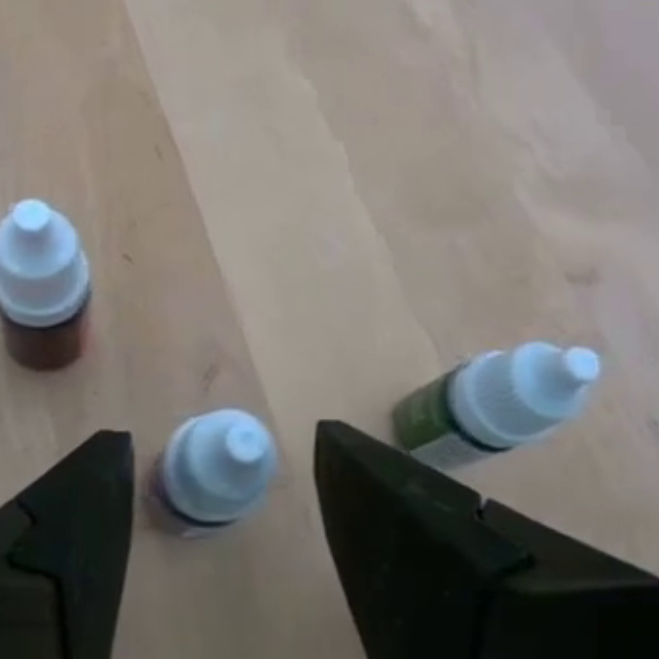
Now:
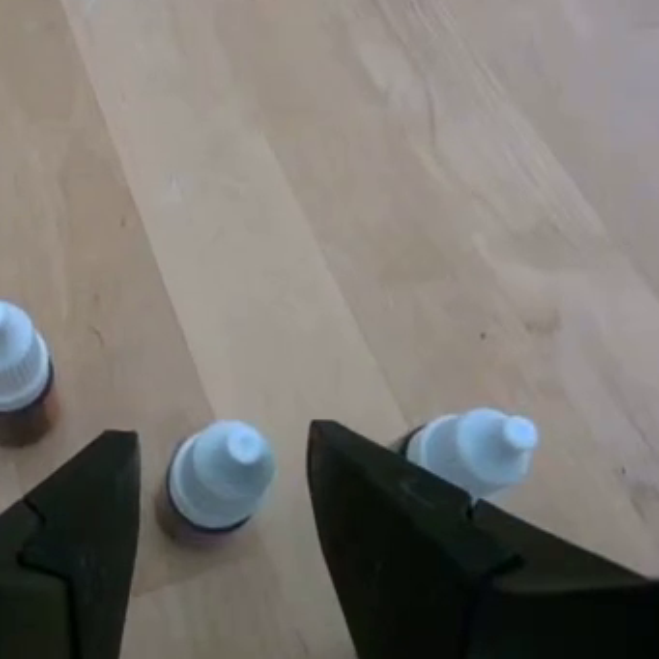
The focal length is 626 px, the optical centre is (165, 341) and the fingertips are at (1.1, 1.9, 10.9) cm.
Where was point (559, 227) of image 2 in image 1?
[600, 176]
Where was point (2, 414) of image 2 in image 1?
[37, 330]
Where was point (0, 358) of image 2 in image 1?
[42, 265]
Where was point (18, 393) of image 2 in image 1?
[55, 306]
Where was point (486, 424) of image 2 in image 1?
[540, 358]
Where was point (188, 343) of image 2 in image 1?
[222, 274]
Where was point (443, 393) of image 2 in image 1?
[479, 336]
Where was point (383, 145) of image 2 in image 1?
[424, 84]
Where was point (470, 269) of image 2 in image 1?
[510, 216]
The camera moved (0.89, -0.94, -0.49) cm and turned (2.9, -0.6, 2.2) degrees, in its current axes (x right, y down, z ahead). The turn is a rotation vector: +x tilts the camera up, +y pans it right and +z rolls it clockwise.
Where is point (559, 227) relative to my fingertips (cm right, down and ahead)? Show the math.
Same point in image 1: (600, 176)
Lens distortion: small
Without the rotation = (600, 176) rotated by (-2.9, 0.6, -2.2) degrees = (598, 192)
Shift in x = 598 - 559 = 39 px
Pixels from centre = 598 - 165 = 433 px
Depth = (focal length * move right - pixels from centre * move ahead) / shift = (626 * 0.89 - 433 * (-0.49)) / 39 = (557.14 - (-212.17)) / 39 = 769.31 / 39 = 19.7 cm
Right of the camera ~ 12.6 cm
Down from the camera ~ -3.6 cm
From the fingertips = (right, down, depth) - fingertips = (12.6, -3.6, 19.7) - (1.1, 1.9, 10.9) = (11.5, -5.5, 8.8) cm
If I closed now, would that point be between the fingertips? no
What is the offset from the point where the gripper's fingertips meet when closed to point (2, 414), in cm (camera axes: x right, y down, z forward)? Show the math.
Same point in image 1: (37, 330)
Lens distortion: small
Without the rotation = (37, 330) rotated by (-2.9, 0.6, -2.2) degrees = (44, 366)
Shift in y = 366 - 414 = -48 px
Pixels from centre = 366 - 341 = 25 px
Depth = (focal length * move down - pixels from centre * move ahead) / shift = (626 * (-0.94) - 25 * (-0.49)) / (-48) = (-588.44 - (-12.25)) / (-48) = -576.19 / (-48) = 12.0 cm
Right of the camera = (x - centre x) * depth / focal length = (2 - 165) * 12.0 / 626 = -3.1 cm
Down from the camera = (y - centre y) * depth / focal length = (414 - 341) * 12.0 / 626 = 1.4 cm
From the fingertips = (right, down, depth) - fingertips = (-3.1, 1.4, 12.0) - (1.1, 1.9, 10.9) = (-4.2, -0.5, 1.1) cm
If I closed now, would that point be between the fingertips? maybe
